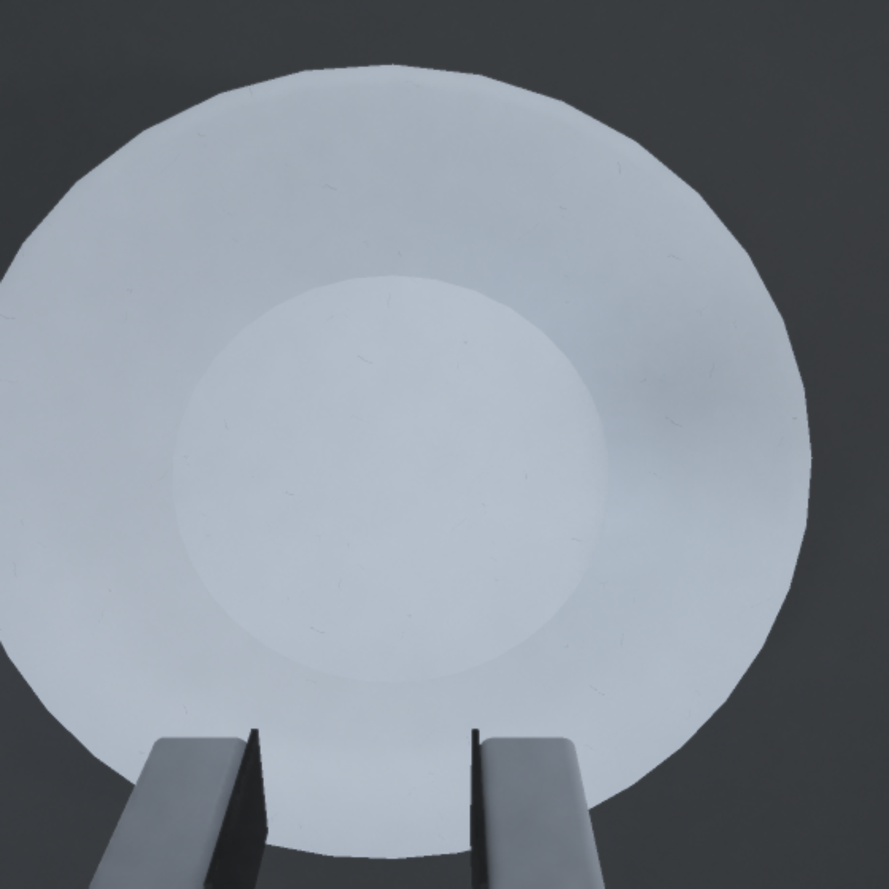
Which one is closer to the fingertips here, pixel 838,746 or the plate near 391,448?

the plate

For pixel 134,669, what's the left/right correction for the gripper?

left by 5.4 centimeters

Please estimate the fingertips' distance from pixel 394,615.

6.8 centimeters

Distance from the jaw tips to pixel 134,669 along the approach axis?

5.4 centimeters

